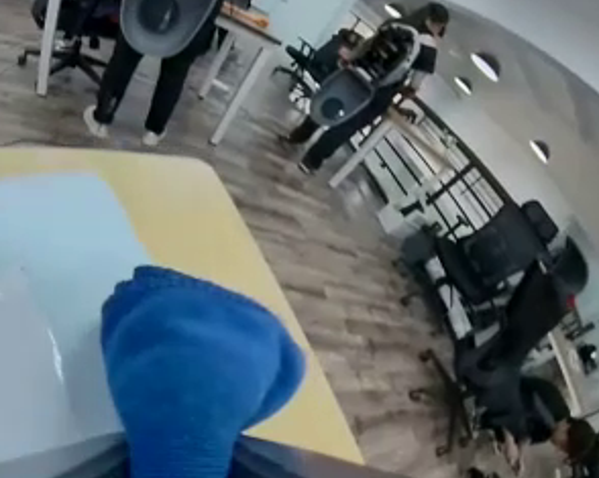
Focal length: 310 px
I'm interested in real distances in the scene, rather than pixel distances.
Point (345, 102) and point (314, 234) are 1.01 metres apart.
The picture puts point (337, 88) at a depth of 2.26 metres.
The z-distance from the camera to point (355, 220) is 2.67 metres.
Point (261, 112) is at a depth of 3.06 metres.
